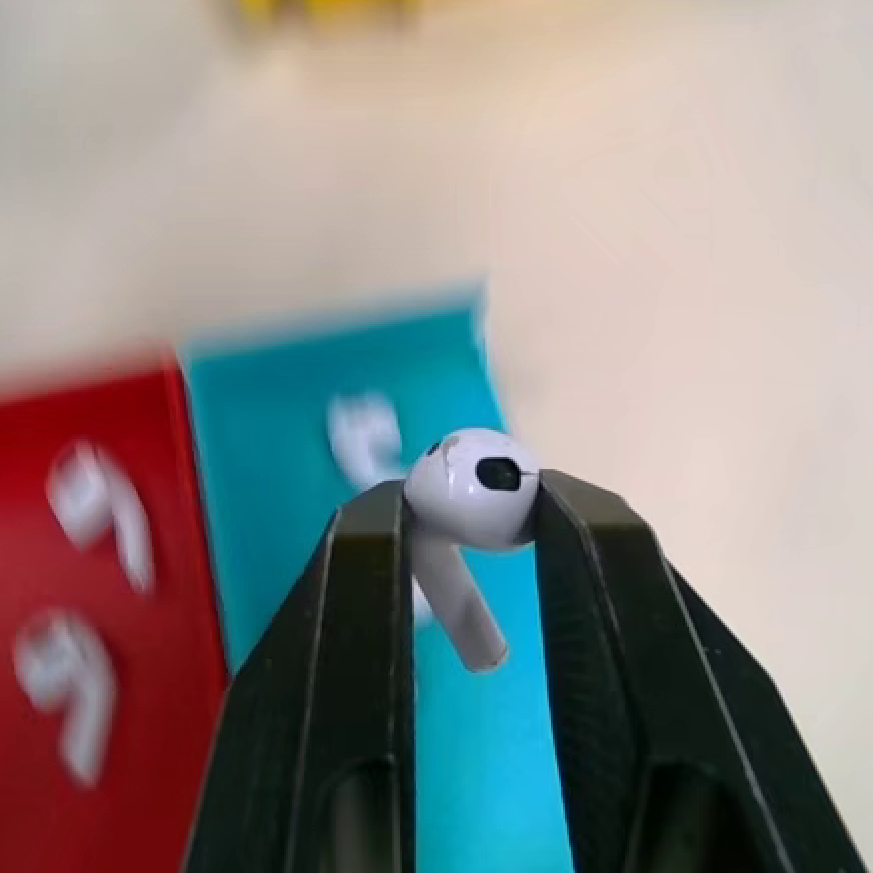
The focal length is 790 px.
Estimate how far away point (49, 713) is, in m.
0.189
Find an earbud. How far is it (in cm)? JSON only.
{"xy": [61, 657], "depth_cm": 19.0}
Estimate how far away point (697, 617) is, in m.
0.068
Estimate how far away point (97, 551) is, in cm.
20.0
